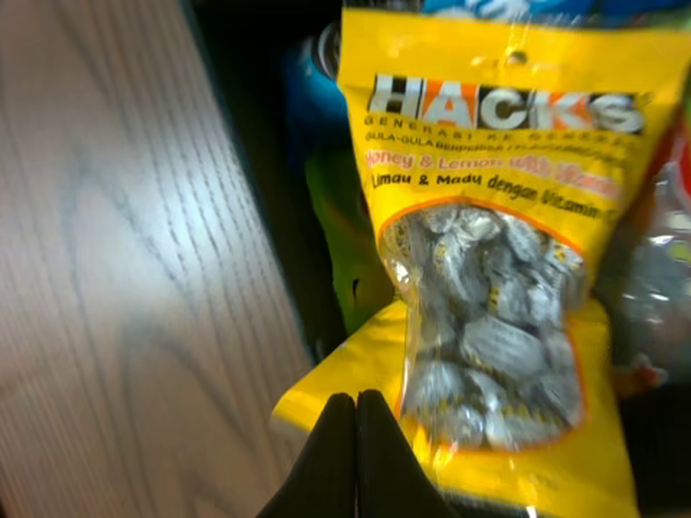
Find the distance between the spot at [6, 64] and the spot at [567, 190]. Give it in inches. Number only.
11.7
Quick check: how far is the spot at [69, 371] from the spot at [421, 220] (inches)? Number only.
9.8
From the spot at [148, 205], how far is the spot at [264, 251] (inches)? Number only.
2.8
How much depth separates the spot at [421, 220] from the spot at [264, 251] (inches)? Number only.
3.6
For this image, is the camera closer to the spot at [615, 89] or not, when compared with the spot at [69, 371]? Write 1 for yes and 0 for no.
1
How far is the spot at [148, 205] from me, looking through this camera (inches)? Number only.
9.9
I'd like to know how much farther the spot at [6, 64] is than the spot at [567, 190] from where the camera is. Give it in inches. Number only.
4.6
